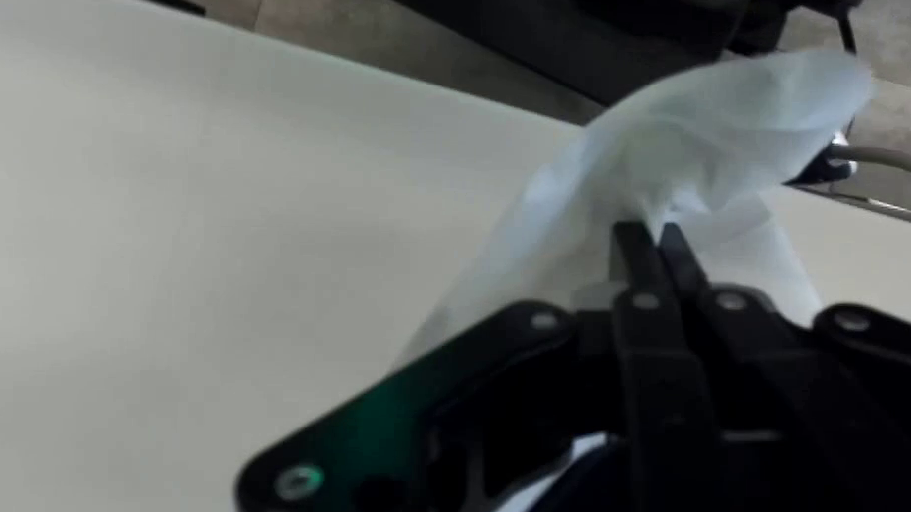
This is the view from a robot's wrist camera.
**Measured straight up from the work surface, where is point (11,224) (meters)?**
0.000

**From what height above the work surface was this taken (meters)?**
0.260

